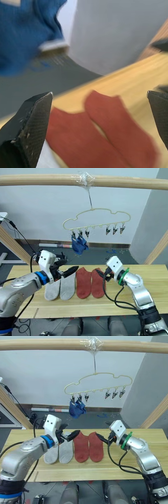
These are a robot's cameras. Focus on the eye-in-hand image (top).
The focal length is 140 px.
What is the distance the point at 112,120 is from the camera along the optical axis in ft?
0.909

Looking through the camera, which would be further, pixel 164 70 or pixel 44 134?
pixel 164 70

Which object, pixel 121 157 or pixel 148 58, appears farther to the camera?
pixel 148 58

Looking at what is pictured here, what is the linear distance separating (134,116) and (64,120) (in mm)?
155

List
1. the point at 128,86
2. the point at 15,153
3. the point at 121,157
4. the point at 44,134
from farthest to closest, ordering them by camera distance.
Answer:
the point at 128,86, the point at 121,157, the point at 44,134, the point at 15,153

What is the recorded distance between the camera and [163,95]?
8.4cm

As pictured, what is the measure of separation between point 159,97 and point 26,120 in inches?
3.11

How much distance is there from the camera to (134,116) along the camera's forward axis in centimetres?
29.8

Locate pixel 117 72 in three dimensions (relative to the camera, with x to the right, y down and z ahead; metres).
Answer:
(0.092, -0.031, 0.371)

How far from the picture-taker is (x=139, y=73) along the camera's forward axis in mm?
389

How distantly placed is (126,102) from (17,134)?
0.952ft

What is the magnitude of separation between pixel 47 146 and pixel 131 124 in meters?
0.171

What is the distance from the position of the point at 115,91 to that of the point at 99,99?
56 millimetres

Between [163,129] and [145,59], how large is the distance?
0.405 metres

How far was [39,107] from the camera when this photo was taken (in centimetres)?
7.7

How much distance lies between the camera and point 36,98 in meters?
0.081

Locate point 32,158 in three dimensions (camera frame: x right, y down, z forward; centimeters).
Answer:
(-2.5, 3.6, 6.6)

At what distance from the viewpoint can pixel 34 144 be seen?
2.71 inches

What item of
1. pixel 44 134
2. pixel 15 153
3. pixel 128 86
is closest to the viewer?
pixel 15 153

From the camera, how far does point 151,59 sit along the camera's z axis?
446 mm

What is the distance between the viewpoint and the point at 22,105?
0.244ft

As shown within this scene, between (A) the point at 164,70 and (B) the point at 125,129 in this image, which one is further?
(A) the point at 164,70

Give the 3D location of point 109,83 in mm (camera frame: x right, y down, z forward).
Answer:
(64, -1, 339)
